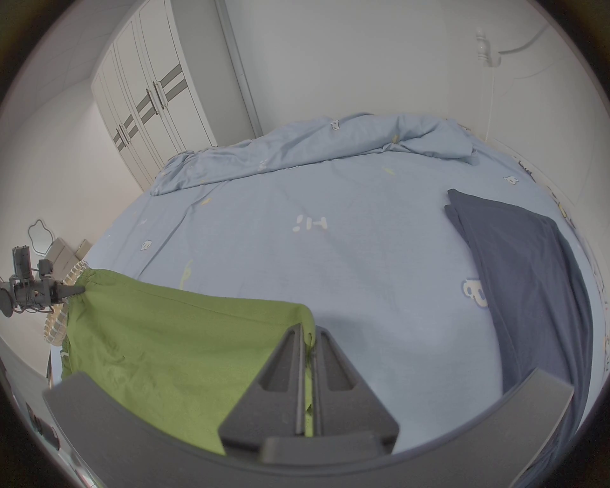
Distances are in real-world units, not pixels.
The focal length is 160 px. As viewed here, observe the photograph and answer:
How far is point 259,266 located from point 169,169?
95.5cm

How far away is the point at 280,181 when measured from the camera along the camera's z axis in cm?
35.6

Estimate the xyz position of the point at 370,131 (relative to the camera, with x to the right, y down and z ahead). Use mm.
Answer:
(179, -304, 375)

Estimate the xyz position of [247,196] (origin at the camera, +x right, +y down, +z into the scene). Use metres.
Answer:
(-0.121, -0.102, 0.337)

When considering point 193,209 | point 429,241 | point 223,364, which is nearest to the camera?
point 223,364

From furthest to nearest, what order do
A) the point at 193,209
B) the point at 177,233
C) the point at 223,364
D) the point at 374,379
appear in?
the point at 193,209 > the point at 177,233 > the point at 223,364 > the point at 374,379

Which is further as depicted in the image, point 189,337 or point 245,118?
point 245,118

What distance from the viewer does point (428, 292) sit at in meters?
0.135

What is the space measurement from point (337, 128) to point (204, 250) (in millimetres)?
451

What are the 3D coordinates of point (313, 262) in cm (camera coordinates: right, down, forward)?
(1.0, 2.1, 18.7)

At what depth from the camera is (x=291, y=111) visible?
3.630 feet

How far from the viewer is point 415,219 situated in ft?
0.664

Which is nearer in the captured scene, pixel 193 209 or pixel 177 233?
pixel 177 233

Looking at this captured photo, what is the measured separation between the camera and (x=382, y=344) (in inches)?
4.57

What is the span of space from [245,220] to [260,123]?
1421 mm

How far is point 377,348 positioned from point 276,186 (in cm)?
33.0

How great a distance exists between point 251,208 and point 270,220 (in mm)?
67

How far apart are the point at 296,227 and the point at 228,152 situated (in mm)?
461

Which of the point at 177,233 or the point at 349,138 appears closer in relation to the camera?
the point at 177,233

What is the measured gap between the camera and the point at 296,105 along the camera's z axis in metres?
1.062

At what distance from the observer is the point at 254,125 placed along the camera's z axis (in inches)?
48.63

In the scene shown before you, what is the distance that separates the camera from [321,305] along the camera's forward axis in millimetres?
151

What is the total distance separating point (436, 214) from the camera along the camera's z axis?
7.86 inches
